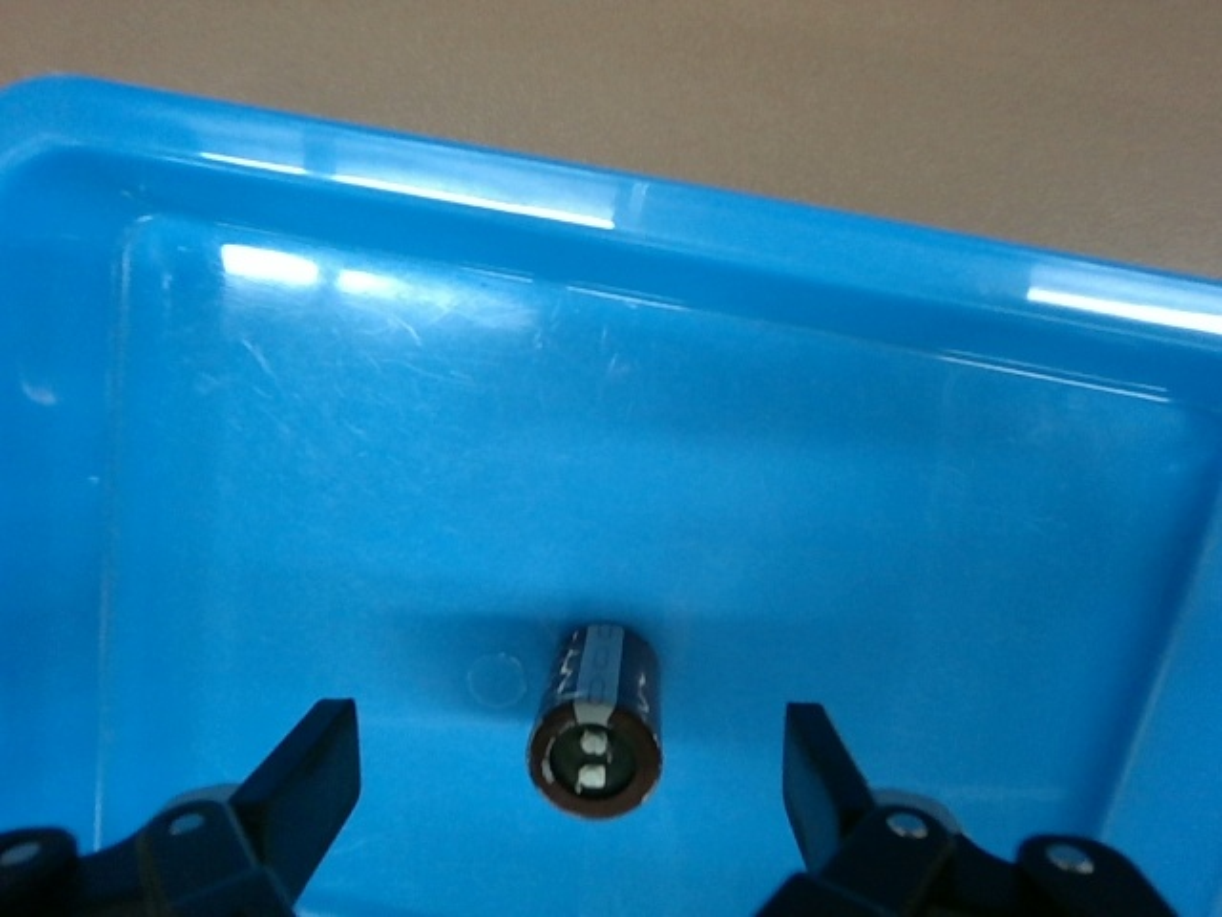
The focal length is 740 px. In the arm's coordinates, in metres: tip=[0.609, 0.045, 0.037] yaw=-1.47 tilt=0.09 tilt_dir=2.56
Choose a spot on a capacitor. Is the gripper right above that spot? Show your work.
Capacitor: at (594, 723)
Where the gripper would land: (570, 746)
Gap right in the picture ~ 0.006 m
Gap up in the picture ~ 0.007 m
Picture right, in the arm's axes = (cos(yaw), sin(yaw)) = (cos(-1.47), sin(-1.47)) = (0.101, -0.995)
Picture up, in the arm's axes = (-sin(yaw), cos(yaw)) = (0.995, 0.101)
Move = gap right * picture right + gap up * picture up = 0.006 * (0.101, -0.995) + 0.007 * (0.995, 0.101) = (0.008, -0.005) m
New position = tip + move = (0.609, 0.045) + (0.008, -0.005) = (0.617, 0.040) m
Length of the move = sqrt(0.008**2 + (-0.005)**2) = 0.009 m
Lined up (within 0.02 m)? 0.009 < 0.02, so yes
